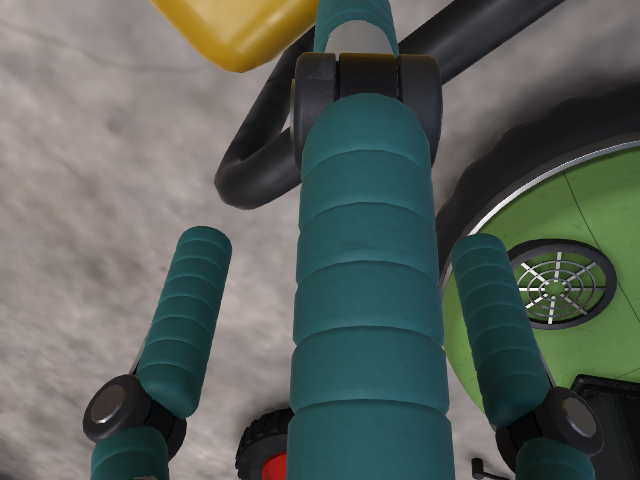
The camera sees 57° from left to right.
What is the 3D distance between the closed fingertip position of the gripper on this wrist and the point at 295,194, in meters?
0.84

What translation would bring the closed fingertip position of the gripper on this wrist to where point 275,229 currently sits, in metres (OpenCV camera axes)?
(-0.083, -0.011, 0.885)

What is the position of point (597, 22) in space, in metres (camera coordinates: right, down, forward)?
(0.351, -0.275, 0.740)

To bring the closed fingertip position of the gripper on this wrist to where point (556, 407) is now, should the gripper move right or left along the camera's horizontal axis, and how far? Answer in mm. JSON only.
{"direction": "right", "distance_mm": 39}

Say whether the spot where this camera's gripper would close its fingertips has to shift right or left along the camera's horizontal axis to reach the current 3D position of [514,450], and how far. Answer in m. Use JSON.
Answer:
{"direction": "right", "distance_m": 0.033}

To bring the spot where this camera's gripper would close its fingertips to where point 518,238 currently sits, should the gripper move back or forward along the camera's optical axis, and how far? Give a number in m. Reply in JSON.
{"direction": "forward", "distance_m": 0.558}

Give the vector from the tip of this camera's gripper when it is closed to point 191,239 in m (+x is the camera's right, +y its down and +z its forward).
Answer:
(-0.037, 0.007, 0.012)

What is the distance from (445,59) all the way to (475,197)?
0.53m

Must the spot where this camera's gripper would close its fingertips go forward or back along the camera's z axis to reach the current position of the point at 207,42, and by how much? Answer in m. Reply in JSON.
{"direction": "forward", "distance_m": 0.184}

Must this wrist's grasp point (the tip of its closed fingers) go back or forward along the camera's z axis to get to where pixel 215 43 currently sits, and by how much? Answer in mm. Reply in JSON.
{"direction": "forward", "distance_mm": 183}

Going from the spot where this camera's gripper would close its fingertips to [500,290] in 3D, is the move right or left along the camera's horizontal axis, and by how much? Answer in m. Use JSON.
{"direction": "right", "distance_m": 0.035}

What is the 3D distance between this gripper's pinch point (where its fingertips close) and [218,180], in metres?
0.24

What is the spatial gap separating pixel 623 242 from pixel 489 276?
596mm

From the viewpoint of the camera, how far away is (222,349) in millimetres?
1227

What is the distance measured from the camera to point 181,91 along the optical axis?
884 millimetres

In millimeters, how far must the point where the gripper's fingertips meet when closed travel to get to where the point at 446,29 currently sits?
163

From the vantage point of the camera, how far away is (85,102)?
92.0cm

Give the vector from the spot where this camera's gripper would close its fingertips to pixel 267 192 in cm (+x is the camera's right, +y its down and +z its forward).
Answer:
(-3.5, -1.9, 19.4)

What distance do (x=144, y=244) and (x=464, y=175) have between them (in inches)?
23.51

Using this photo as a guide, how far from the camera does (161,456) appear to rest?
10.9cm
